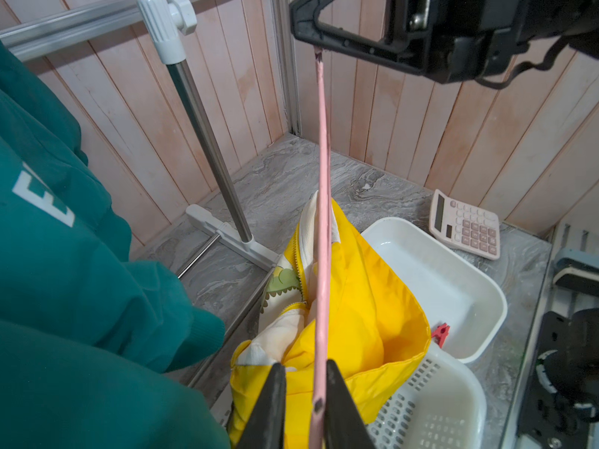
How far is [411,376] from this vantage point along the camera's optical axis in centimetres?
35.3

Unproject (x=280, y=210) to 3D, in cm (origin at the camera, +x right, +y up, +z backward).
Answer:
(-4.5, 3.2, -61.6)

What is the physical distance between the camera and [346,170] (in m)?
0.697

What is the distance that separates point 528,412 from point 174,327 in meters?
0.480

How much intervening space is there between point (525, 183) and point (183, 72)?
0.666m

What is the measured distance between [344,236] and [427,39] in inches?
8.47

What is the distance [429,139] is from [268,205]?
0.420 metres

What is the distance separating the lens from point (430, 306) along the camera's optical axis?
451 millimetres

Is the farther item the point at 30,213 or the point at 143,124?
the point at 143,124

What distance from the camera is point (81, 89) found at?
42.2 cm

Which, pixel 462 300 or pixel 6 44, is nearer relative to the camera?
pixel 6 44

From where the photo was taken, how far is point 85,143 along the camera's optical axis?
17.80 inches

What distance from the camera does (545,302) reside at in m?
0.435

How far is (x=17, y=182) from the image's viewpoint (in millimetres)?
118

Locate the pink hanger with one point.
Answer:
[323,156]

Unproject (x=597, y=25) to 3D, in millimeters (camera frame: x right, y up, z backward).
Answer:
(168, 105, -141)

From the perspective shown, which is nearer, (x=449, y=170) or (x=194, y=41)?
(x=194, y=41)

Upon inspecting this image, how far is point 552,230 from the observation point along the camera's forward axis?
1.777 ft
